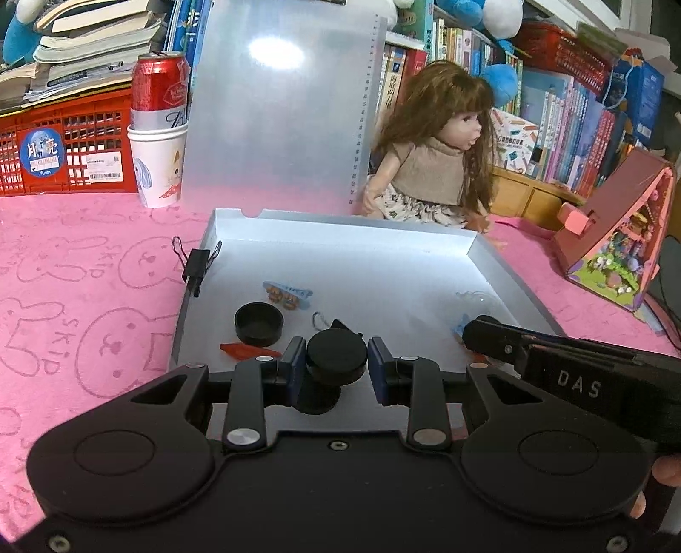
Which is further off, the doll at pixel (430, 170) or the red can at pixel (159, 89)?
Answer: It's the doll.
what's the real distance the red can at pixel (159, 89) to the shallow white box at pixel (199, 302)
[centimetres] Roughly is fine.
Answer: Roughly 22 centimetres.
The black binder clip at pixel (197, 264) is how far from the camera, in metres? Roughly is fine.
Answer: Approximately 0.21 metres.
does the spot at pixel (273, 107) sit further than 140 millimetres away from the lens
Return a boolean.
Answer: True
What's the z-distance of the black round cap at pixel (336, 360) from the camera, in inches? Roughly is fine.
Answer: Estimated at 5 inches.
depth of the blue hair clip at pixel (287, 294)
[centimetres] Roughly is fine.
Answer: Somewhere near 23 centimetres.
